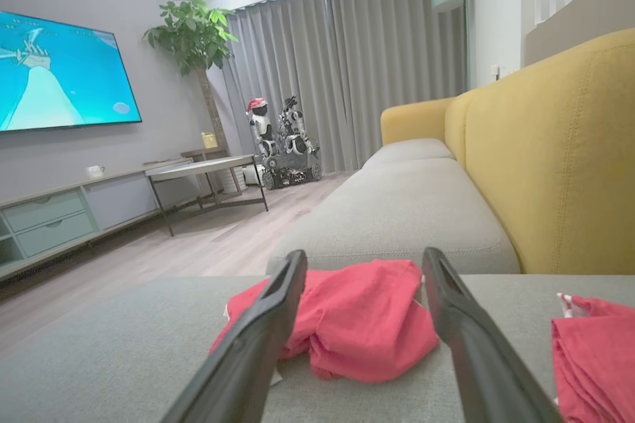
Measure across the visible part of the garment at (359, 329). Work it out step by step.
Physical size ≈ 11.2 cm
Edges: (359, 264), (359, 380)
Size in pixels = 380 − 264 = 116 px
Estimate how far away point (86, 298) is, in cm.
137.9
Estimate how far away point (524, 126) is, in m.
0.565
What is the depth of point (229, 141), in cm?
364.0
